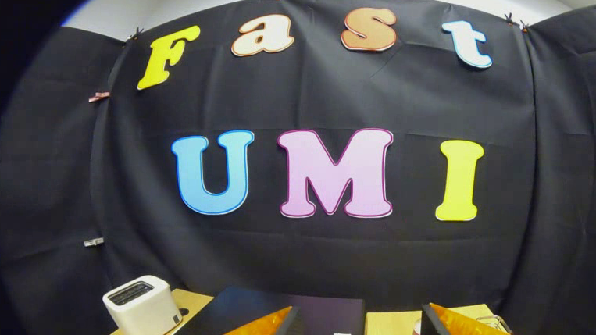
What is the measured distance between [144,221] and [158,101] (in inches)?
22.03

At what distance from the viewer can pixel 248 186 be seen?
852 millimetres

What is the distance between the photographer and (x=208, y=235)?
0.882 m

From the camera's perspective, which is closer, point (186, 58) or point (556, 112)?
point (556, 112)

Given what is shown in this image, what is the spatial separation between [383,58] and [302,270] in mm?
886

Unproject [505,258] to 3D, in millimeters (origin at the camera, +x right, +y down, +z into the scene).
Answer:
(791, 383, 685)

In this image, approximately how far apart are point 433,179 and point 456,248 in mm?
303

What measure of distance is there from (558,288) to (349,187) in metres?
0.942

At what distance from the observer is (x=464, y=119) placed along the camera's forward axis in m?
0.729

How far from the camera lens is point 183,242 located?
90.3cm

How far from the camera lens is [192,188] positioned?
2.923 feet

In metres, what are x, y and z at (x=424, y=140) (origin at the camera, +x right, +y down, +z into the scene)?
(0.400, -0.114, 0.754)

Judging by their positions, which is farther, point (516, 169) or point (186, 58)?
point (186, 58)

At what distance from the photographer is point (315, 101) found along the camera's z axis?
32.13 inches

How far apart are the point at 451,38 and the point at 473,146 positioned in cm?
49.9

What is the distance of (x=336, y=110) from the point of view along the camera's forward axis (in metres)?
0.804

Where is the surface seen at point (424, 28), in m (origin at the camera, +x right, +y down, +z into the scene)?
(0.419, -0.635, 0.751)

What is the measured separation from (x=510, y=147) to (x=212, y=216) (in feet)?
3.684

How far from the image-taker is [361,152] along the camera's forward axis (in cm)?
78.9

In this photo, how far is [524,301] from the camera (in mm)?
599
